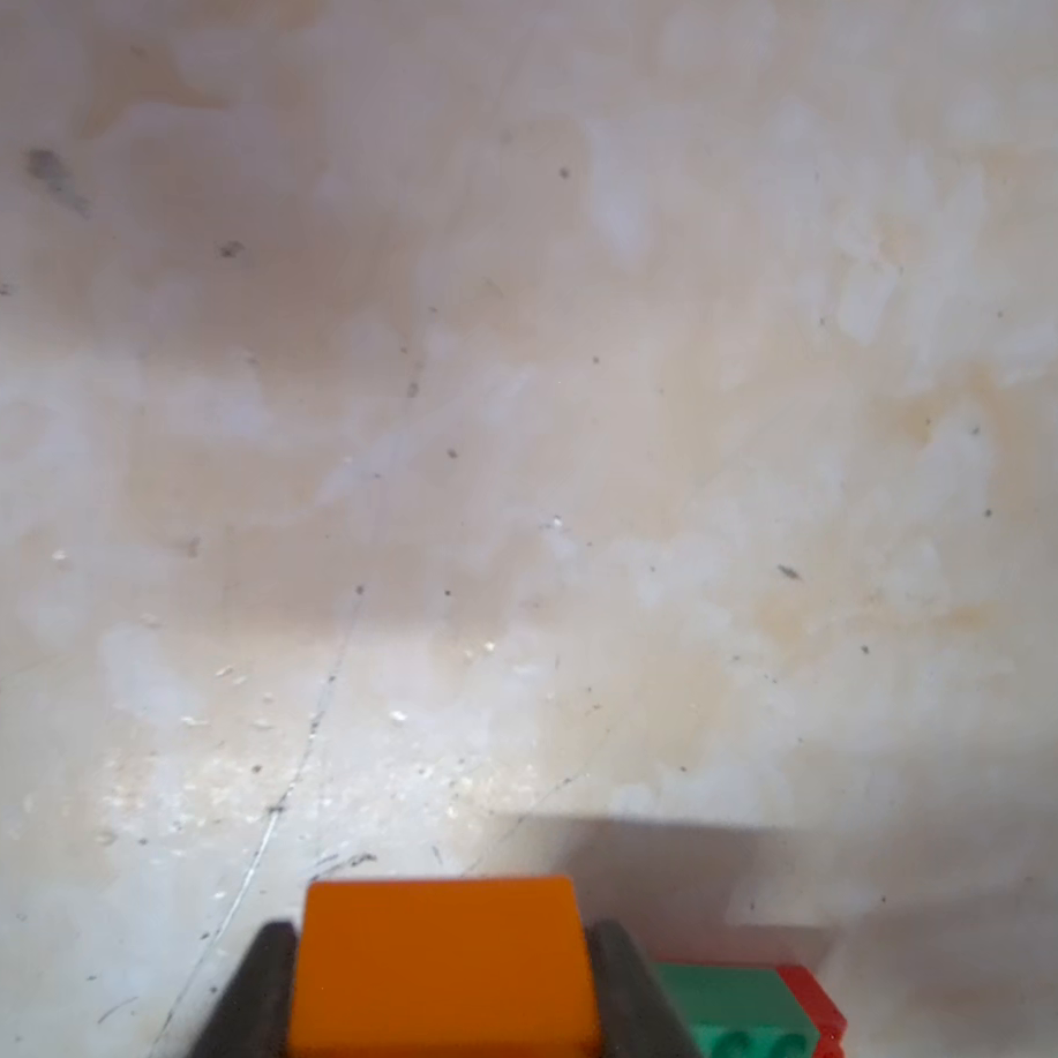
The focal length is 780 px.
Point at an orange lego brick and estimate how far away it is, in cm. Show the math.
Pixel: (444, 1037)
Opposite edges: (289, 1052), (598, 1052)
Span in the image = 598 - 289 = 309 px
Physical span ≈ 3.1 cm
Distance = focal length × physical span / span in the image = 780 × 3.1 / 309 = 7.8 cm
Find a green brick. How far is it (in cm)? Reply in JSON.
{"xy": [744, 1018], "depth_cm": 18.5}
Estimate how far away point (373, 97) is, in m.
0.147
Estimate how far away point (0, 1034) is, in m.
0.183
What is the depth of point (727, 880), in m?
0.219
